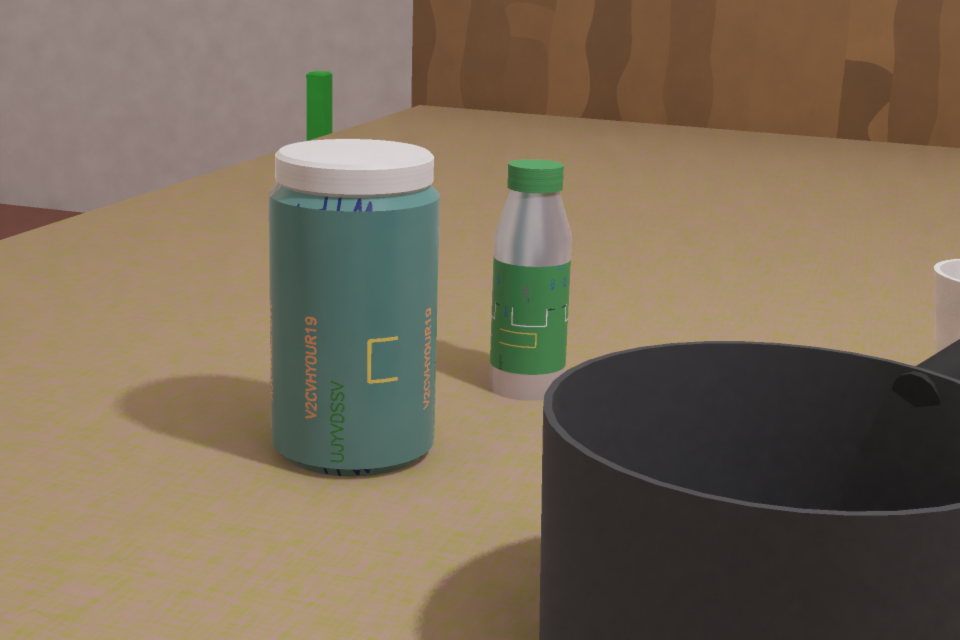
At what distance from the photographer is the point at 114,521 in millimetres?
615

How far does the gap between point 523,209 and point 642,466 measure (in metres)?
0.223

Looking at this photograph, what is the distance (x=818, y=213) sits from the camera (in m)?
1.289

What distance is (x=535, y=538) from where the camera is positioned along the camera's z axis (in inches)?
24.06

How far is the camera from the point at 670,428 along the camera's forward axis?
1.885 feet

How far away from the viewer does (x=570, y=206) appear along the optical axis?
4.217ft

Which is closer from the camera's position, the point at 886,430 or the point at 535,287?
the point at 886,430

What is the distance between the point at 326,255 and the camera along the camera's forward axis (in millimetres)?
635

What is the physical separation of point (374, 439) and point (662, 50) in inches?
47.34

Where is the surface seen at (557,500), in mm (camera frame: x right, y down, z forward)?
(26, 60, 474)

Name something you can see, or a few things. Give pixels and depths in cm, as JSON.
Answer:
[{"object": "bottle", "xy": [530, 283], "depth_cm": 76.1}]

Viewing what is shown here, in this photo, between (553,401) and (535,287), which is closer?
(553,401)

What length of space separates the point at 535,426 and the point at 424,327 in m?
0.108

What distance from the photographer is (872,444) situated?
1.848ft

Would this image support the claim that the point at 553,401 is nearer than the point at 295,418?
Yes

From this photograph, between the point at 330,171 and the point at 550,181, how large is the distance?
0.164m

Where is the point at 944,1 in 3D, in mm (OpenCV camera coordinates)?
(537, -368, 1641)

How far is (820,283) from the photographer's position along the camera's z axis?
1046 millimetres
